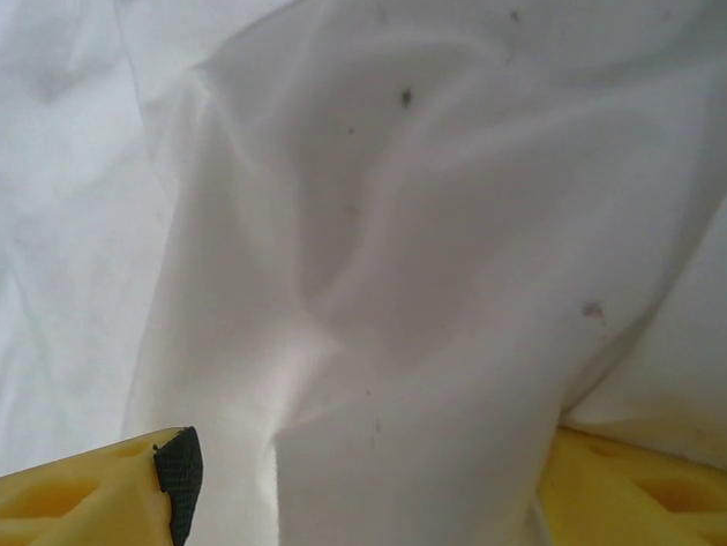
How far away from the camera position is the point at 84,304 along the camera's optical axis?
174mm

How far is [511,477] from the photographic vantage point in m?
0.09

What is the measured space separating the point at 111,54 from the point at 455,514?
18.2 centimetres

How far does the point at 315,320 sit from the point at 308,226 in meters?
0.02

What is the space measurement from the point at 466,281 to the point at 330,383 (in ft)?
0.14

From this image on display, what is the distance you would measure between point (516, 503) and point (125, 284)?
0.468 feet

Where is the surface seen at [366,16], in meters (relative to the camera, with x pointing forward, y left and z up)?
(0.109, -0.001, 0.061)

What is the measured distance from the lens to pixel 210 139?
5.28 inches

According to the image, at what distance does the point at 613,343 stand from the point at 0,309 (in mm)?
244

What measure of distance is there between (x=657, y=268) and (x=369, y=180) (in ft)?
0.20

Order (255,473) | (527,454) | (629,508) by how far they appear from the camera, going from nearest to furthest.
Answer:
(629,508)
(527,454)
(255,473)

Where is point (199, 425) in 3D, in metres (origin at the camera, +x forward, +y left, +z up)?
(0.139, 0.051, -0.047)

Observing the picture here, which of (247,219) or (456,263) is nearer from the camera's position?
(456,263)

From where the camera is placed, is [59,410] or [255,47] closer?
[255,47]

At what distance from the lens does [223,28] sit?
5.37 inches

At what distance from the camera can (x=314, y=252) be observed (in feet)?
0.38

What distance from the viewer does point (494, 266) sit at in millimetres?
91

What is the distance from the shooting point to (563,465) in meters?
0.08

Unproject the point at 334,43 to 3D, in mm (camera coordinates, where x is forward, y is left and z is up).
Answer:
(112, 7, 57)

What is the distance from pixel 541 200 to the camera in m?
0.09

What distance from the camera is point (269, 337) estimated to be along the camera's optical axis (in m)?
0.12

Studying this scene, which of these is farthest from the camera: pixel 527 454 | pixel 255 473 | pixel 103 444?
pixel 103 444

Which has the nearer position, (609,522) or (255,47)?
(609,522)
